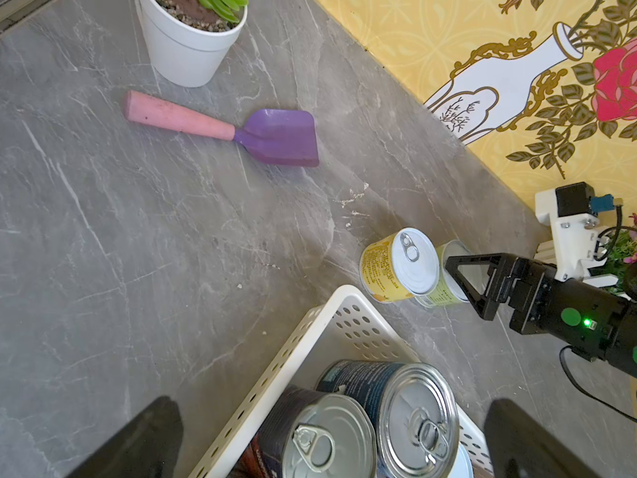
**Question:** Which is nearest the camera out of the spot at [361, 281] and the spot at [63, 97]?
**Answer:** That's the spot at [63, 97].

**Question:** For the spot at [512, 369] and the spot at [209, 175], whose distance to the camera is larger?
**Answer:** The spot at [512, 369] sits farther back.

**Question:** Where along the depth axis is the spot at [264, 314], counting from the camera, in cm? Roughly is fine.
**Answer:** Approximately 33 centimetres.

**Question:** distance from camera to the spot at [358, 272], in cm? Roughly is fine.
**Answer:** Approximately 40 centimetres.

